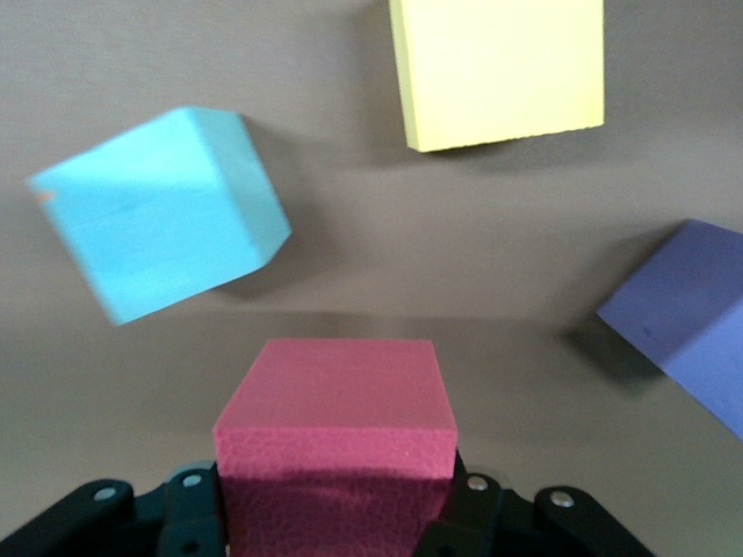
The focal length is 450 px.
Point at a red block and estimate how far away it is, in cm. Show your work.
Pixel: (337, 429)
Opposite edges: (216, 447), (455, 447)
Apparent size = 455 - 216 = 239 px
Real size ≈ 6.0 cm
Distance from the camera = focal length · real size / apparent size = 450 · 6.0 / 239 = 11.3 cm
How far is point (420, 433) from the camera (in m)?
0.11
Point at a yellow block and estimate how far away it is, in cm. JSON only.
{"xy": [493, 70], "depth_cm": 13.8}
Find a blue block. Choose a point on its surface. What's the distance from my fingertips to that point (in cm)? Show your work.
Where the fingertips would meet: at (346, 453), depth ≈ 16.4 cm
Blue block: at (166, 214), depth ≈ 15.3 cm
Forward = object depth - fingertip depth = 15.3 - 16.4 = -1.1 cm
Right of the fingertips ≈ -6.1 cm
Down from the fingertips ≈ -8.6 cm
Straight-line distance = √(forward² + right² + down²) = √((-1.1)² + (-6.1)² + (-8.6)²) = 10.6 cm
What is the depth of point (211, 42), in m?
0.19
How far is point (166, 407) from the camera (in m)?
0.24
